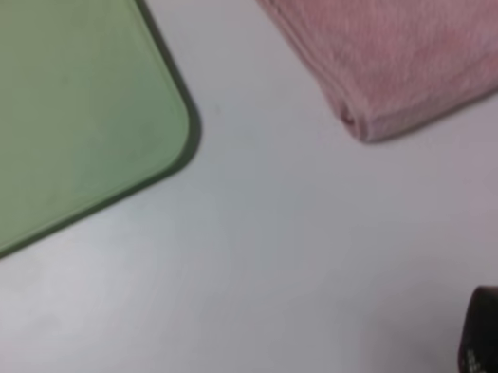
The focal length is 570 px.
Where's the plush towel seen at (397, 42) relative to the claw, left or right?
right
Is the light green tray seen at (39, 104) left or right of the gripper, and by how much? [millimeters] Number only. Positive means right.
-116
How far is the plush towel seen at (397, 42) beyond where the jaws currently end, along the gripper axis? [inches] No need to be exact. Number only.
10
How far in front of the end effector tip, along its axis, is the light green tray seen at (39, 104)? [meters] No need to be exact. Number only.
0.30
